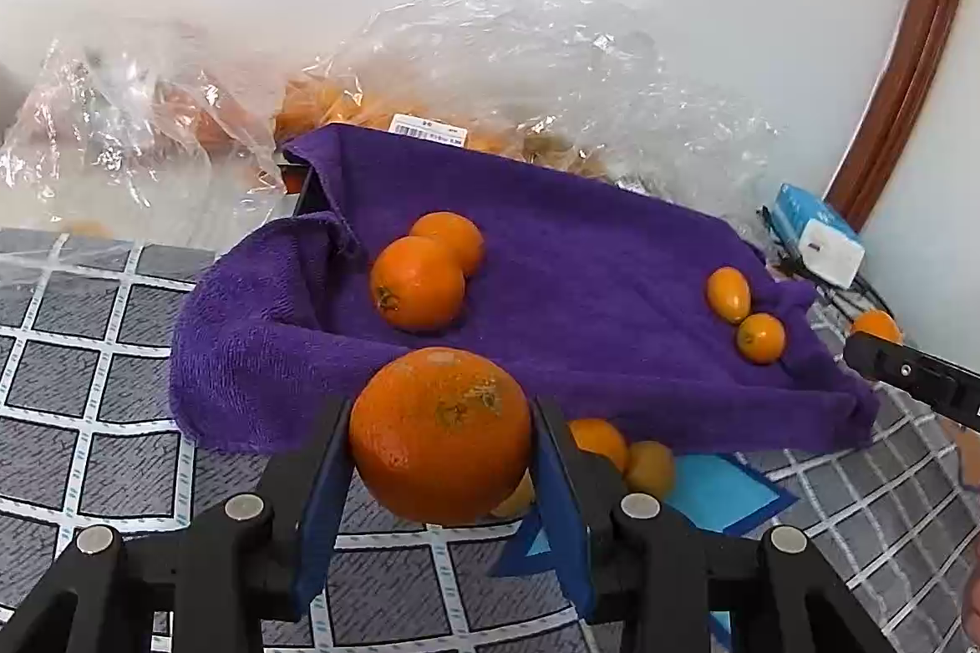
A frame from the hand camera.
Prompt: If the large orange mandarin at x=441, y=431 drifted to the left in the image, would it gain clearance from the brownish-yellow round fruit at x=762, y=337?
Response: Yes.

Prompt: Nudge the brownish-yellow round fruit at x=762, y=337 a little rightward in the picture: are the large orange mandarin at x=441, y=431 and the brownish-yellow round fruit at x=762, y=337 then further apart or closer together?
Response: Further apart.

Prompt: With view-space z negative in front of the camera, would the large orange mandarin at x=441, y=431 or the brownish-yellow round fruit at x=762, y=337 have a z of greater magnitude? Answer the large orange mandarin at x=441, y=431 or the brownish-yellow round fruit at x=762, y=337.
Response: The brownish-yellow round fruit.

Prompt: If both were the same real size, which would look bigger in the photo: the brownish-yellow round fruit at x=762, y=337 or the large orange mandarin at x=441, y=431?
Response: The large orange mandarin.

